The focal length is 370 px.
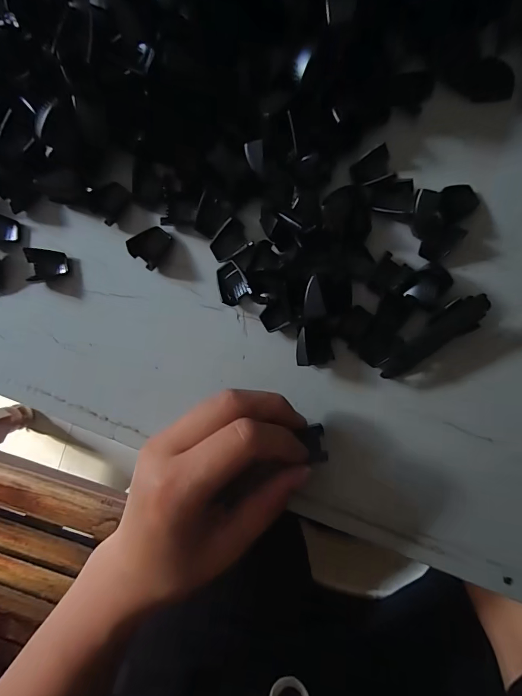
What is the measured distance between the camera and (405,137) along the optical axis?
0.679 ft

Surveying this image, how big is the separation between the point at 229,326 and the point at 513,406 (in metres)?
0.17

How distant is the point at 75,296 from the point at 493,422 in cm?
25.5

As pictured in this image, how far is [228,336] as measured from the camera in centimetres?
21.4

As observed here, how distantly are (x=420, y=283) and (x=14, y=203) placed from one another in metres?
0.24

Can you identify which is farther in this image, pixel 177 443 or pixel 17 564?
pixel 17 564

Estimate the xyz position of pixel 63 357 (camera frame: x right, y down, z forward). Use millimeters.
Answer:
(-120, 6, 221)

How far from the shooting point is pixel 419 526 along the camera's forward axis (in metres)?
0.21

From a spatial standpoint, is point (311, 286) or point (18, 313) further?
point (18, 313)

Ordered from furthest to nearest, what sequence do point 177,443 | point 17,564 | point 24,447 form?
point 24,447, point 17,564, point 177,443

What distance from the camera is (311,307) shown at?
186mm

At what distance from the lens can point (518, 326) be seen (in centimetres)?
20.5

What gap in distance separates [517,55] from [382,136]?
0.278 feet

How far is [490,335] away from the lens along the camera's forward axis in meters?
0.20

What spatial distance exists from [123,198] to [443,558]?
27.6 centimetres

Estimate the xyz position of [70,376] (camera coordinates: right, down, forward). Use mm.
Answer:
(-115, 17, 221)

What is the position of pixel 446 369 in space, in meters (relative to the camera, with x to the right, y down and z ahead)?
(0.105, 0.012, 0.206)

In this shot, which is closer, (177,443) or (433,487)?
(177,443)

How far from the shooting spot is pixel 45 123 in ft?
0.61

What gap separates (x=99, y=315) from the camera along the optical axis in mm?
219

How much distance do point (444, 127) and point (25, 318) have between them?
270mm

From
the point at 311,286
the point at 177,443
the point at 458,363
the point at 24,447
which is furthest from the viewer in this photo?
the point at 24,447

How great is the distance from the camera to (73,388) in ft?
0.72
